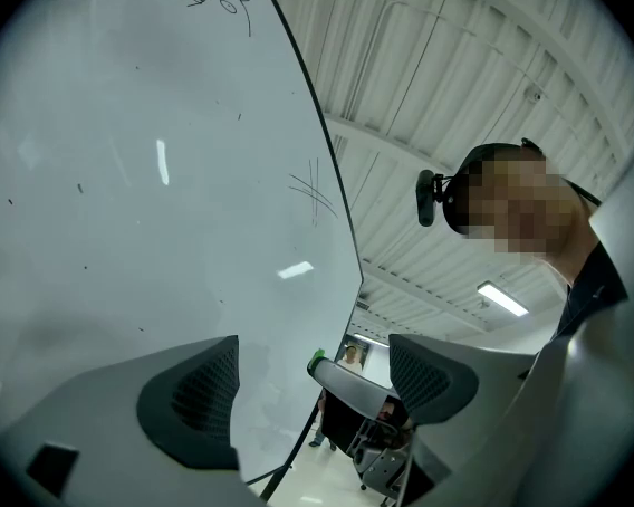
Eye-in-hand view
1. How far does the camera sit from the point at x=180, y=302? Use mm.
around 158 millimetres
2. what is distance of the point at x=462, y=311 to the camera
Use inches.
around 101.3 inches
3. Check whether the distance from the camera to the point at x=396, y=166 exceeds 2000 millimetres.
no
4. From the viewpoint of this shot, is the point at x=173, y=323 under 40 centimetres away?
yes
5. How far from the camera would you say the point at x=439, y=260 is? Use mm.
around 2048 millimetres
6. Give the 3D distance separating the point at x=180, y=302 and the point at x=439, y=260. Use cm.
around 265.6 centimetres
